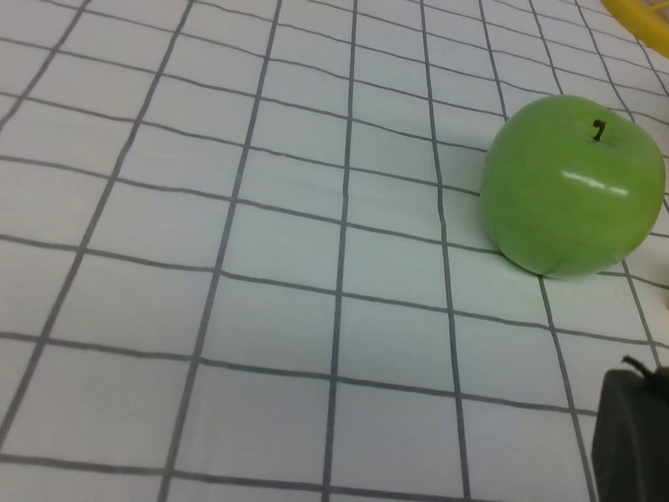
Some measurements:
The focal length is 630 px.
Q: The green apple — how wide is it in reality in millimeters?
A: Roughly 75 millimetres.
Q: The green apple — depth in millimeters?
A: About 247 millimetres from the camera.
